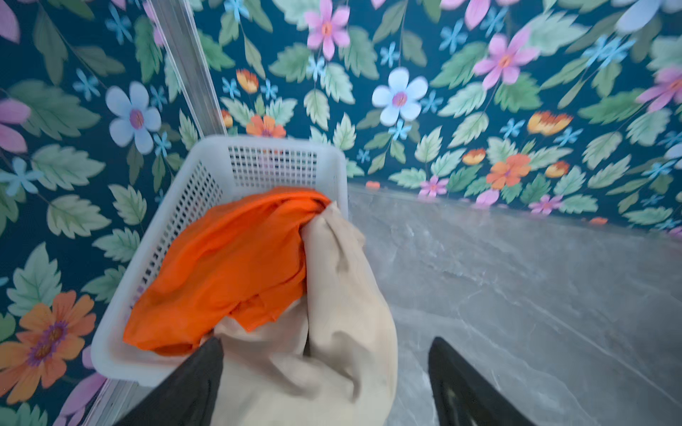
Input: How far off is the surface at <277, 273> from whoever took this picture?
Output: 0.243m
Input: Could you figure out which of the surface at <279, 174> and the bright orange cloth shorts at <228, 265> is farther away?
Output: The surface at <279, 174>
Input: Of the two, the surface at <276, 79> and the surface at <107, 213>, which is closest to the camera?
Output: The surface at <107, 213>
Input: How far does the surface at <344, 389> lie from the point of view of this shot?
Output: 0.195m
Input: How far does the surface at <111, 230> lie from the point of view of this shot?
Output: 0.326m
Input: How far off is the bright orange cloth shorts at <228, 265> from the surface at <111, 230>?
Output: 0.214m
